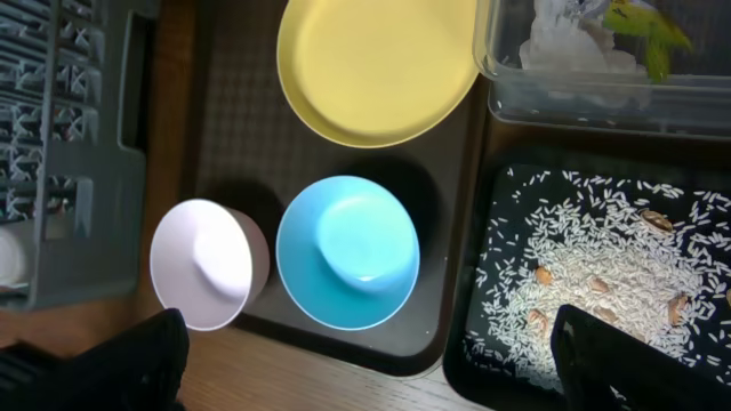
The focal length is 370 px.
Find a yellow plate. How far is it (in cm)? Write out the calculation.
Position in the image: (377, 66)
Endpoints: (279, 74), (476, 74)
Size in the image = 476 - 279 = 197 px
Physical size ≈ 17.3 cm
Depth = focal length · physical size / size in the image = 370 · 17.3 / 197 = 32.5 cm
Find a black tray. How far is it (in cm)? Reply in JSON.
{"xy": [259, 158], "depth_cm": 36.8}
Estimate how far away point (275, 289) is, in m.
0.361
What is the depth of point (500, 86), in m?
0.280
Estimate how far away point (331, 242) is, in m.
0.331
